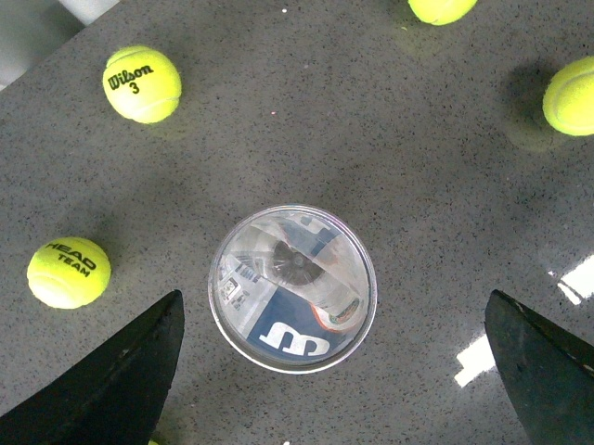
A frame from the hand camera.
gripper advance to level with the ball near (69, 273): 177 millimetres
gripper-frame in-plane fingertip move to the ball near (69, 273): 204 millimetres left, 122 millimetres down
